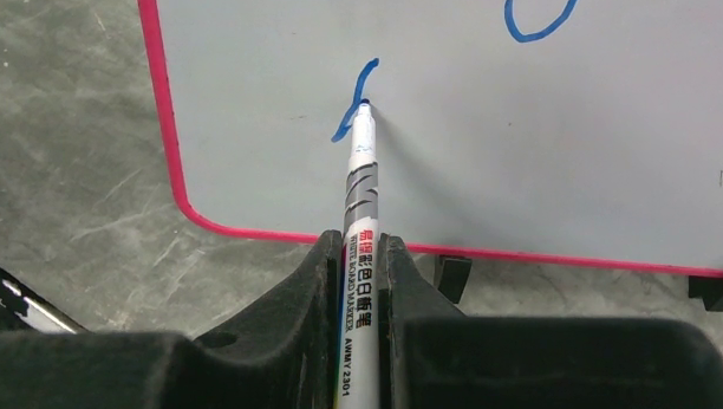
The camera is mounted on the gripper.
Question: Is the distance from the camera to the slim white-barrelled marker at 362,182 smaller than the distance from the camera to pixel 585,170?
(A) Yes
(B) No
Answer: A

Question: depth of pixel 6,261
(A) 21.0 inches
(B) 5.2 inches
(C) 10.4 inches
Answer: C

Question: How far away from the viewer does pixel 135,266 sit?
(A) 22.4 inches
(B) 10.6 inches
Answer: B

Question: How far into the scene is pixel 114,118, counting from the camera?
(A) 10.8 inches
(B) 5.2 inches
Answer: A

